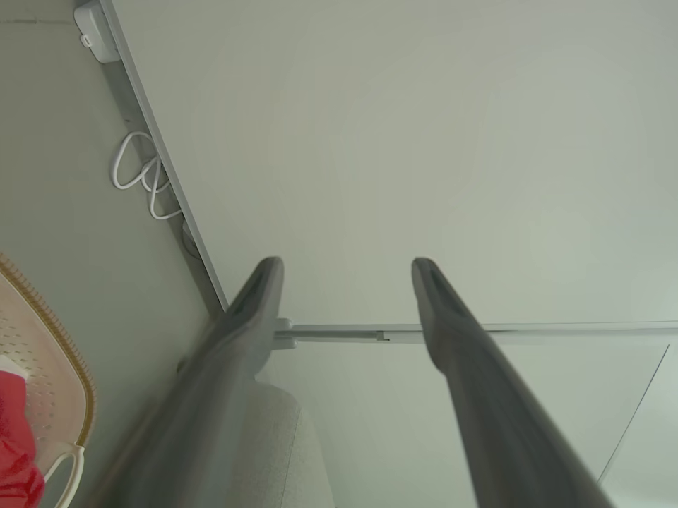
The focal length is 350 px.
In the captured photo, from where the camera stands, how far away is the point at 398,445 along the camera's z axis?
123.0 cm

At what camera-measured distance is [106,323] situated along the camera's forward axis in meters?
0.655

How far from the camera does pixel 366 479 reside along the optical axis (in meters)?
1.394

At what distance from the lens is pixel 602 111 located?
55.9 centimetres

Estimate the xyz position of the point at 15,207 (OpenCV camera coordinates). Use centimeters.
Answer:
(-46.1, -6.7, 49.8)

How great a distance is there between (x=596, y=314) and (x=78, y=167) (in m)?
1.146

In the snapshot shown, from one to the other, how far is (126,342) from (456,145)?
2.451ft

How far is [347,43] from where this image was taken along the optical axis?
1.832 ft

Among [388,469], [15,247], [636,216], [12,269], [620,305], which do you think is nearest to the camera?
[12,269]

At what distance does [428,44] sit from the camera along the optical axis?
0.543 m

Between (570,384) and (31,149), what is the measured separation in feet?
4.307

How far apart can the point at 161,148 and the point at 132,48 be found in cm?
18.1

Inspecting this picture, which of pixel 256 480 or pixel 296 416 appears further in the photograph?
pixel 296 416

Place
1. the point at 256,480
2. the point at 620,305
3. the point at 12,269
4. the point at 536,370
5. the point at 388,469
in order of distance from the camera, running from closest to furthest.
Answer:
1. the point at 12,269
2. the point at 256,480
3. the point at 620,305
4. the point at 536,370
5. the point at 388,469

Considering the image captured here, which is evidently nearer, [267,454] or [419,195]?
[267,454]

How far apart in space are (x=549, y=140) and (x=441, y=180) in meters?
0.205

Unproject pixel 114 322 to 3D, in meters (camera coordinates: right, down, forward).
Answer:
(-0.425, 0.130, 0.674)

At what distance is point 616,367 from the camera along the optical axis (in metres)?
0.886

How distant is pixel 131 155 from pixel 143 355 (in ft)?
1.379

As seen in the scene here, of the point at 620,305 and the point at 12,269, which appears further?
the point at 620,305

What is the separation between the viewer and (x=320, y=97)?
61.3 centimetres

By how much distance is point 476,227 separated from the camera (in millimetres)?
724

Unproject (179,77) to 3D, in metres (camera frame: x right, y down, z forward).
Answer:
(-0.288, -0.319, 0.624)
